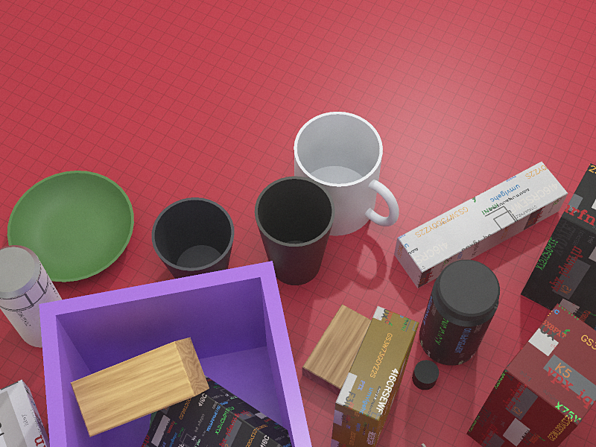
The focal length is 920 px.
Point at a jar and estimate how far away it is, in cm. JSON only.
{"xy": [459, 311], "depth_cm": 81.1}
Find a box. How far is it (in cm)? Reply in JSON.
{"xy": [542, 387], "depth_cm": 71.6}
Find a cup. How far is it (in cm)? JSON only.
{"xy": [295, 223], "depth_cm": 95.8}
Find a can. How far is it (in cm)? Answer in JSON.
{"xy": [24, 291], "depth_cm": 82.1}
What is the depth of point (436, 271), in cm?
95.0
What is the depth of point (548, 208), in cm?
97.7
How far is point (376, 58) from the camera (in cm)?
110.6
